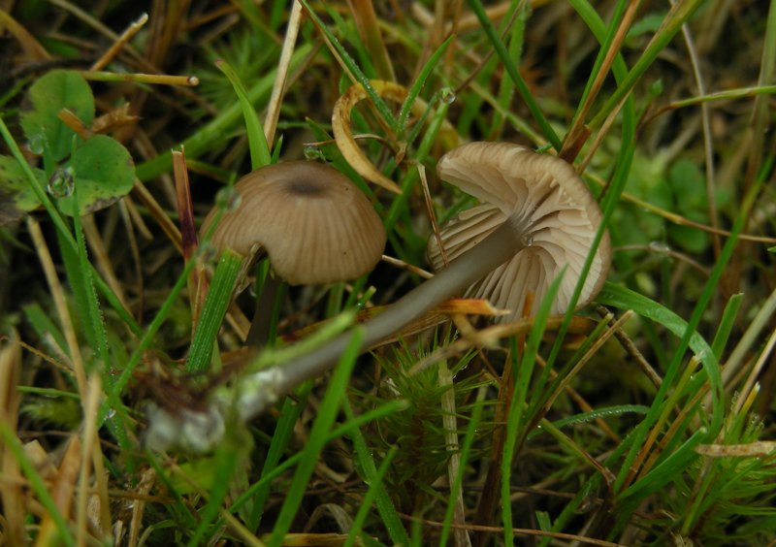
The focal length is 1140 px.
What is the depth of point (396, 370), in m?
0.129
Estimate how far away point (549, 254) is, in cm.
14.2
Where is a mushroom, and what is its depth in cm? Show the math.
Position in the image: (479, 259)
Endpoints: (165, 445), (584, 185)
Size in pixels = sqrt((584 - 165)^2 + (445 - 185)^2) = 493 px
True size: about 5.8 cm
Distance = focal length * true size / size in pixels = 1140 * 5.8 / 493 = 13.4 cm
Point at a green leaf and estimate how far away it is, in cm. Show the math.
Position in the image: (49, 109)
Endpoints: (40, 153), (72, 72)
Size in pixels = sqrt((72 - 40)^2 + (153 - 72)^2) = 87 px
True size: about 1.1 cm
Distance = focal length * true size / size in pixels = 1140 * 1.1 / 87 = 14.4 cm
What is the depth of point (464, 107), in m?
0.169
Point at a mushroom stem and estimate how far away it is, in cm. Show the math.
Position in the image: (332, 350)
Endpoints: (151, 446), (521, 234)
Size in pixels = sqrt((521 - 151)^2 + (446 - 234)^2) = 426 px
True size: about 4.4 cm
Distance = focal length * true size / size in pixels = 1140 * 4.4 / 426 = 11.8 cm
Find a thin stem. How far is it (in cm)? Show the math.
Position in the image: (411, 305)
Endpoints: (256, 411), (520, 235)
Size in pixels = sqrt((520 - 256)^2 + (411 - 235)^2) = 317 px
True size: about 3.6 cm
Distance = focal length * true size / size in pixels = 1140 * 3.6 / 317 = 12.9 cm
